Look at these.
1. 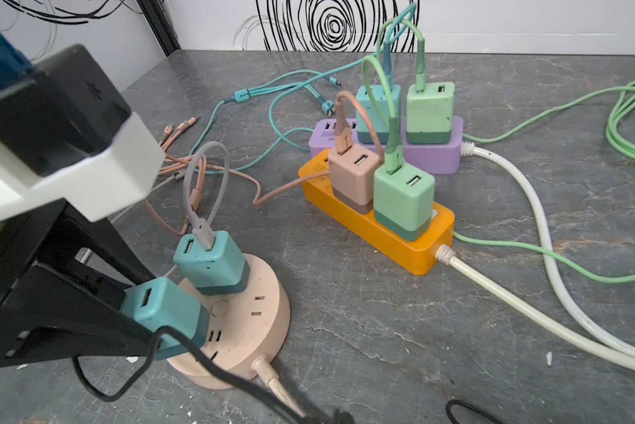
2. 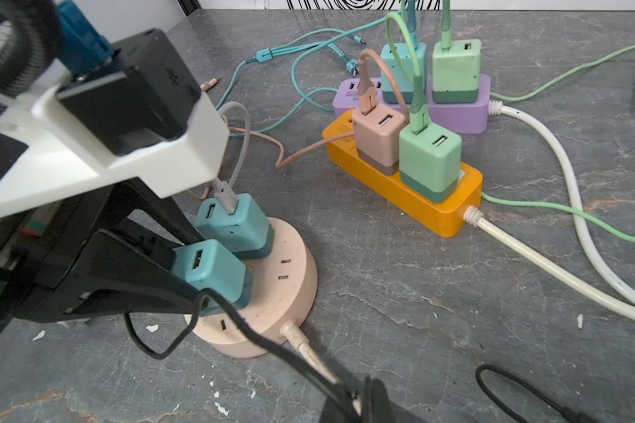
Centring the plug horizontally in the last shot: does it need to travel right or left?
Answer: Left
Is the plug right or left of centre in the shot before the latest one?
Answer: Left
